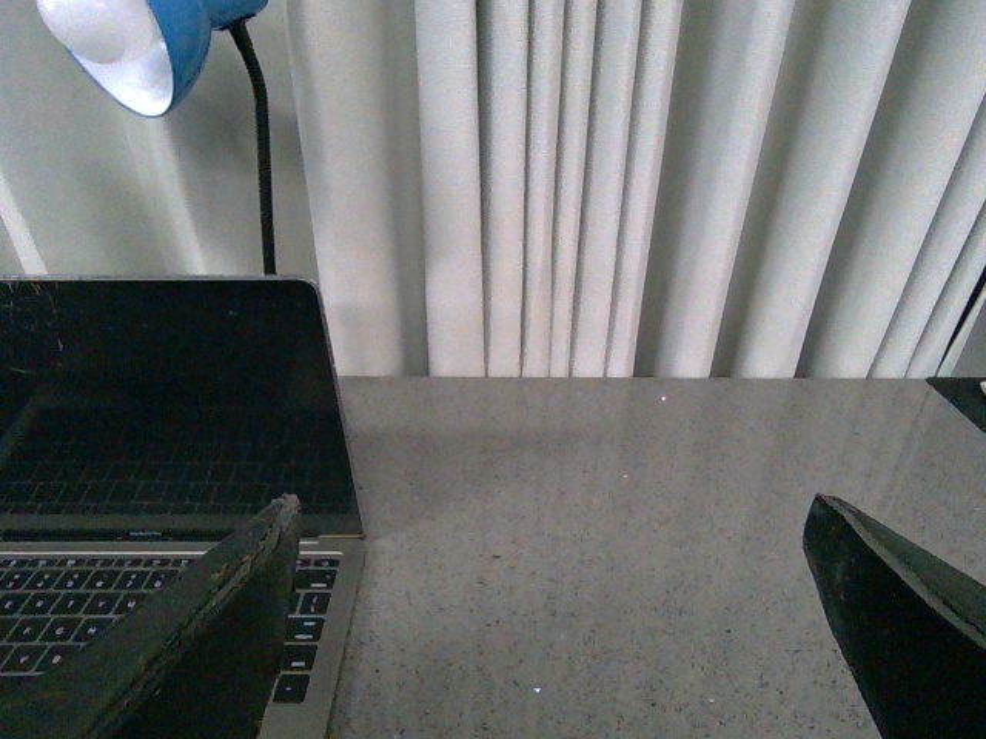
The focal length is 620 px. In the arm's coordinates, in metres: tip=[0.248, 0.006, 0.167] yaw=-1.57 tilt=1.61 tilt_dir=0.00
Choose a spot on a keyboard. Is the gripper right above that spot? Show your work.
Keyboard: at (59, 599)
Where the gripper would land: below the image
Gap right in the image ≈ -0.288 m
Gap up in the image ≈ 0.198 m
Image right, in the arm's axes = (cos(yaw), sin(yaw)) = (cos(-1.57), sin(-1.57)) = (0.001, -1.000)
Image up, in the arm's axes = (-sin(yaw), cos(yaw)) = (1.000, 0.001)
Move = gap right * image right + gap up * image up = -0.288 * (0.001, -1.000) + 0.198 * (1.000, 0.001) = (0.198, 0.288) m
Goal = tip + move = (0.248, 0.006) + (0.198, 0.288) = (0.446, 0.294) m
Distance to move = sqrt(0.198^2 + 0.288^2) = 0.349 m
Lined up (within 0.02 m)? 0.349 >= 0.02, so no
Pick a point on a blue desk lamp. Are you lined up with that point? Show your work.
Blue desk lamp: at (142, 50)
Where the gripper would land: below the image
Gap right in the image ≈ -0.206 m
Gap up in the image ≈ 0.313 m
Image right, in the arm's axes = (cos(yaw), sin(yaw)) = (cos(-1.57), sin(-1.57)) = (0.001, -1.000)
Image up, in the arm's axes = (-sin(yaw), cos(yaw)) = (1.000, 0.001)
Move = gap right * image right + gap up * image up = -0.206 * (0.001, -1.000) + 0.313 * (1.000, 0.001) = (0.313, 0.206) m
Goal = tip + move = (0.248, 0.006) + (0.313, 0.206) = (0.561, 0.212) m
Distance to move = sqrt(0.313^2 + 0.206^2) = 0.375 m
Lined up (within 0.02 m)? 0.375 >= 0.02, so no
